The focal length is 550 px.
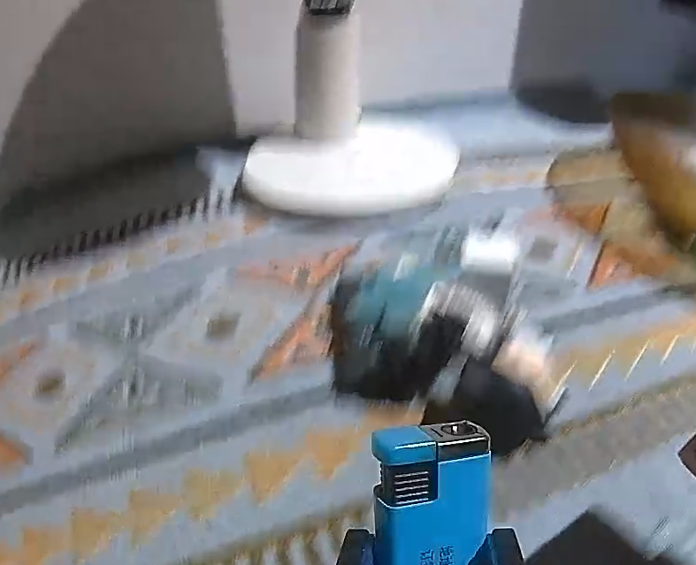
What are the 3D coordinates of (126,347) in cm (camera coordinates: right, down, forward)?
(-11.7, 2.9, 26.8)

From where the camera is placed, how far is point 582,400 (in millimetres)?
226

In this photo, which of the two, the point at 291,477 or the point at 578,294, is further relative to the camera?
the point at 578,294

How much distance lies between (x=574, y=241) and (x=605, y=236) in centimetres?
2.7

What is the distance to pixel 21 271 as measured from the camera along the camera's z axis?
0.339m

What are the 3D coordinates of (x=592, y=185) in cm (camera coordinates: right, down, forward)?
(19.1, -8.6, 40.4)

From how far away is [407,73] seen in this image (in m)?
0.477

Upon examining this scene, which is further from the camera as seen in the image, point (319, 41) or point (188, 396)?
point (319, 41)

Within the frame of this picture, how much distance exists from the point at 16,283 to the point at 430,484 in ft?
1.113

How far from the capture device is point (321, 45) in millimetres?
364

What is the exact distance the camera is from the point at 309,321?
0.906 ft

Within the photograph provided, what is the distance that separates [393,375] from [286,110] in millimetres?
312

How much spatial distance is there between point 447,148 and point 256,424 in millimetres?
271

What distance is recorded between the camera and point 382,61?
0.463 metres

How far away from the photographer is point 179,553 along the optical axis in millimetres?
176

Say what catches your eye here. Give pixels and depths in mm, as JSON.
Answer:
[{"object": "lighter", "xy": [430, 548], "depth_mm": 101}]

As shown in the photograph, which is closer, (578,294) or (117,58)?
(578,294)
